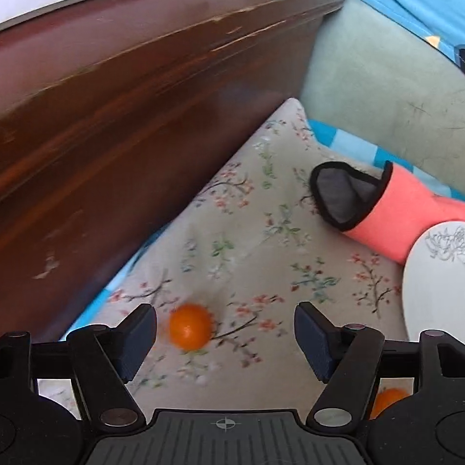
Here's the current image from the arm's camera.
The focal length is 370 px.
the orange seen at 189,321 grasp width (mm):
27
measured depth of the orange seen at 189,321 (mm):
217
